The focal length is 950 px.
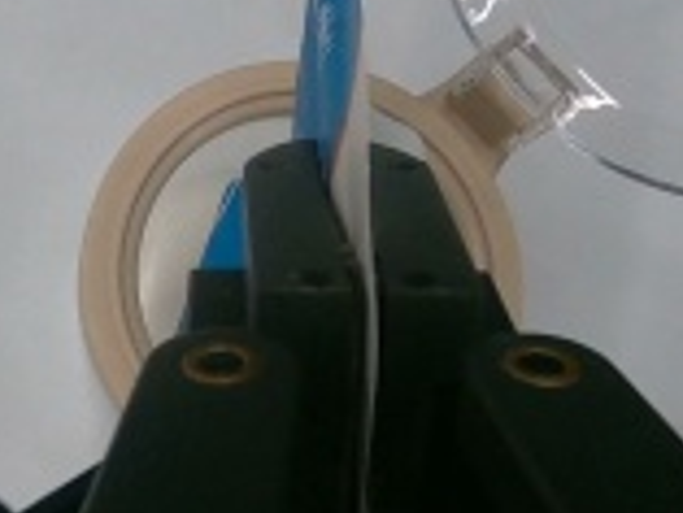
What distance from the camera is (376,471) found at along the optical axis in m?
0.091

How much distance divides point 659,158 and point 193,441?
11.2 centimetres

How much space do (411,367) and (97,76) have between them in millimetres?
193

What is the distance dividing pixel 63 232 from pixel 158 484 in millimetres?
195

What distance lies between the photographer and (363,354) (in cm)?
9.0

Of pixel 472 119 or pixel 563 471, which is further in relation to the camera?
pixel 472 119

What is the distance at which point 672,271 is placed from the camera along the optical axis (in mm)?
294

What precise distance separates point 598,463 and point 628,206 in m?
0.237

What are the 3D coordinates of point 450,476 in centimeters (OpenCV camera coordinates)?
(1.0, 2.0, 8.8)

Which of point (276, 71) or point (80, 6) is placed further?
point (80, 6)

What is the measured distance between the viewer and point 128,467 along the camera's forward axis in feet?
0.216

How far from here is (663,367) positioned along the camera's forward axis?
288 millimetres

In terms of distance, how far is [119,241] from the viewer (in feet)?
0.522

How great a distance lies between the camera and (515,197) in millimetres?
284

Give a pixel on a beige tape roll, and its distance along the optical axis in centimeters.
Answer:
[137, 232], 16.0 centimeters

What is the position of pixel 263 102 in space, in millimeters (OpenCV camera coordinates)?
(-14, -28, 170)

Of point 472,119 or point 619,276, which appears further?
point 619,276

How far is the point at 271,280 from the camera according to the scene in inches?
3.53
